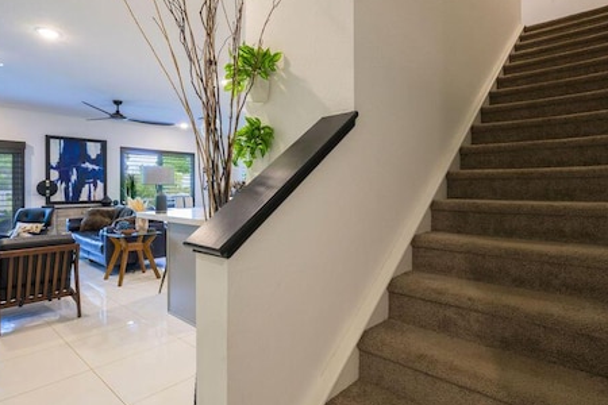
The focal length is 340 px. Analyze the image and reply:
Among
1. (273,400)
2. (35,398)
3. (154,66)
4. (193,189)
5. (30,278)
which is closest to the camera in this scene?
(273,400)

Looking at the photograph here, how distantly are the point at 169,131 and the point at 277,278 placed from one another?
30.2ft

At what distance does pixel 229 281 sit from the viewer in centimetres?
107

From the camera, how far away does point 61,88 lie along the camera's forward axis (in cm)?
558

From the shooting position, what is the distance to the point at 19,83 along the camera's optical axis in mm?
5330

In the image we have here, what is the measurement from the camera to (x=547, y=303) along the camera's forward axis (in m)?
1.33

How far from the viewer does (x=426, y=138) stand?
2000 mm

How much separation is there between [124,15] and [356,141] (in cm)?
293

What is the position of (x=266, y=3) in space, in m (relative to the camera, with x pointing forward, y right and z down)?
(1.87, -0.20, -1.11)

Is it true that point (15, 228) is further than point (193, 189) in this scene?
No

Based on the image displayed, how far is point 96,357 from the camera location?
282 centimetres

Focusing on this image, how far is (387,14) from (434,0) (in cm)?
64

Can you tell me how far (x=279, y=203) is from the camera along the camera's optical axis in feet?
3.85

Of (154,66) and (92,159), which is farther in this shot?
(92,159)

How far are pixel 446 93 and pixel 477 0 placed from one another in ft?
3.65

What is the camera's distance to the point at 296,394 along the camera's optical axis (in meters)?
1.34

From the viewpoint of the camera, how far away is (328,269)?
4.72 ft

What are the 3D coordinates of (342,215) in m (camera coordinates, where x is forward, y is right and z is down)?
(1.48, 0.17, 0.05)

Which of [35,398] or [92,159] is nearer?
[35,398]

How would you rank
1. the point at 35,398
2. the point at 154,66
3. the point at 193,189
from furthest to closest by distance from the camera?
the point at 193,189 → the point at 154,66 → the point at 35,398

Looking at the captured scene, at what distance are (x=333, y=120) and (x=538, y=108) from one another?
190 centimetres

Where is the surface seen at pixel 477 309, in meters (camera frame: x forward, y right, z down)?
(1.40, 0.73, 0.44)

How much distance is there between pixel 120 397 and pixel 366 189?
79.0 inches
